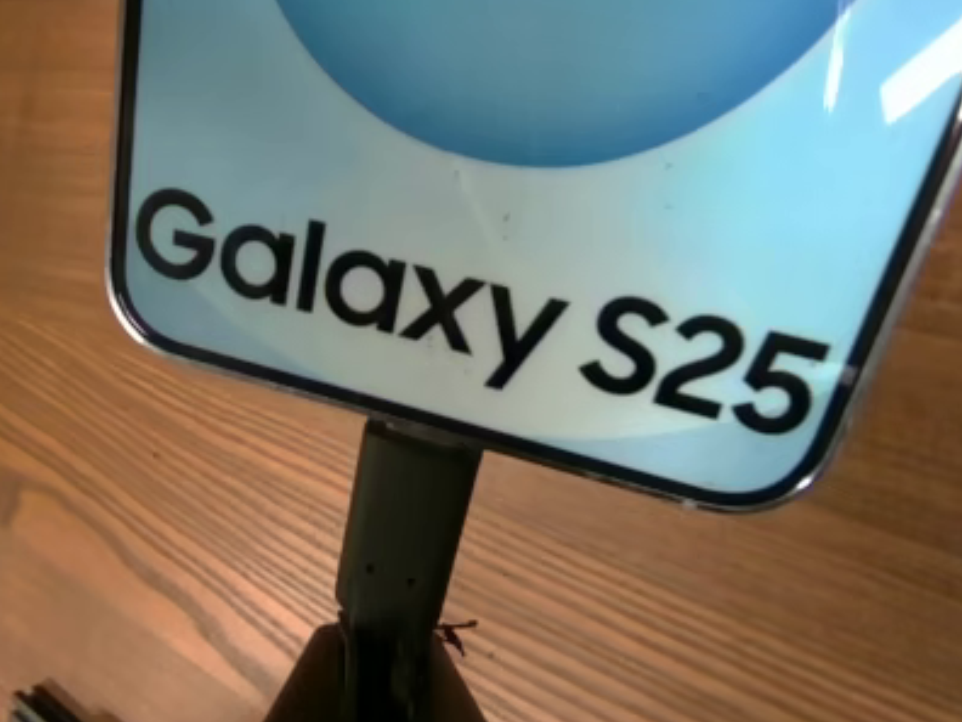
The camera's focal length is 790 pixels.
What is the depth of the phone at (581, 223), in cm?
6.2
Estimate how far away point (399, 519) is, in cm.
8.1
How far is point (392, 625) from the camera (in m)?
0.085
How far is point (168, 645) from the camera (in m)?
0.450
